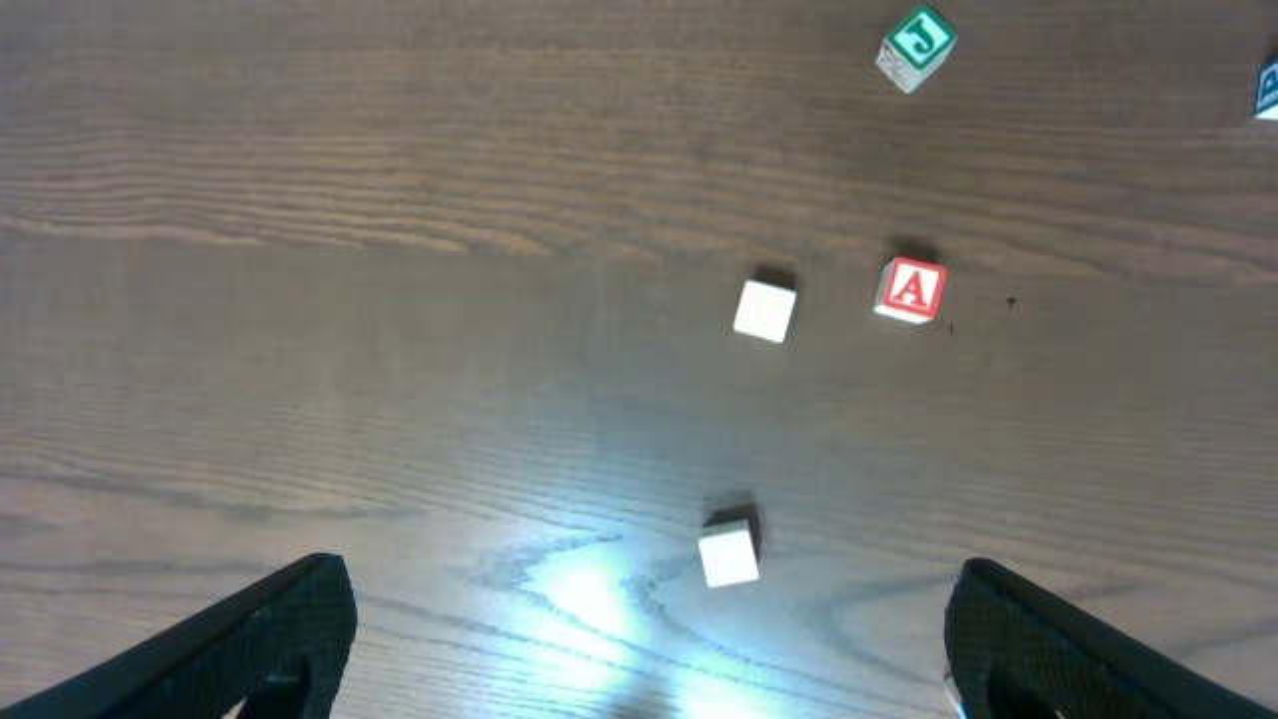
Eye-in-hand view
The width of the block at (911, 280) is 3.3cm.
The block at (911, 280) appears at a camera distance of 37.0cm.
